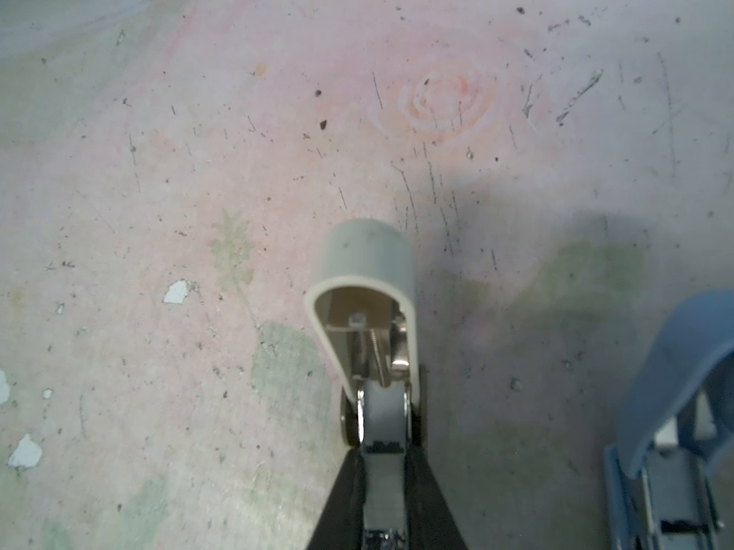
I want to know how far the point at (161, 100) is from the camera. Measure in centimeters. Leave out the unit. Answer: 16.3
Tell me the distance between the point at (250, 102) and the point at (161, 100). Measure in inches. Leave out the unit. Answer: 1.9
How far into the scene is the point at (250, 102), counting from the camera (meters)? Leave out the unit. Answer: 0.153
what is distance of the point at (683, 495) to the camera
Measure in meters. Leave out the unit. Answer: 0.085
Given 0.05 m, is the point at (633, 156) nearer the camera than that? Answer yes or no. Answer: No.
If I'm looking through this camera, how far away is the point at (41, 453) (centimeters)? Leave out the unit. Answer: 14.1
